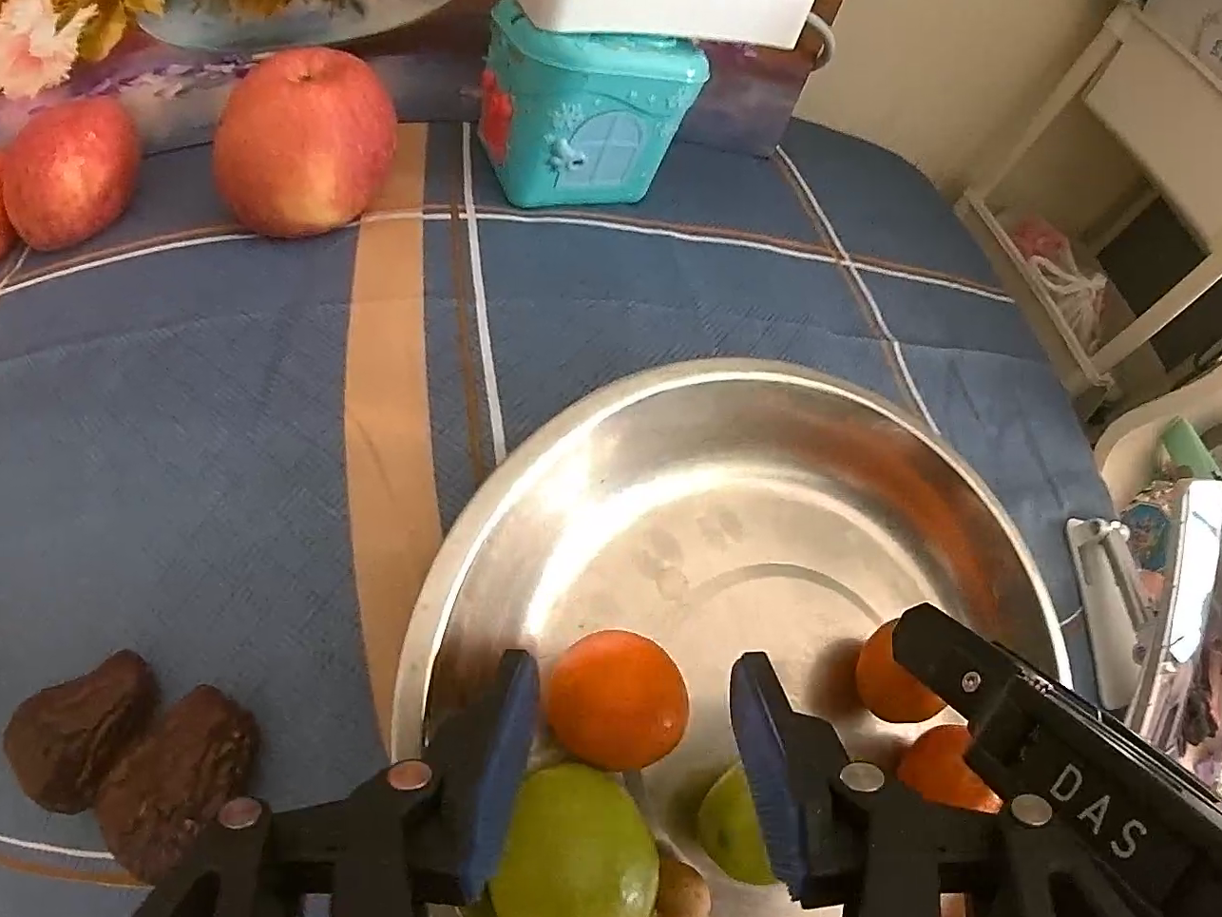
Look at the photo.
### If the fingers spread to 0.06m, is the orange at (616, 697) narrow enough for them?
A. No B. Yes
B

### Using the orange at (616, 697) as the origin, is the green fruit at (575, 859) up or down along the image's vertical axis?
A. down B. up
A

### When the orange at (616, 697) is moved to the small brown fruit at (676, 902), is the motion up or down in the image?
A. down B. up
A

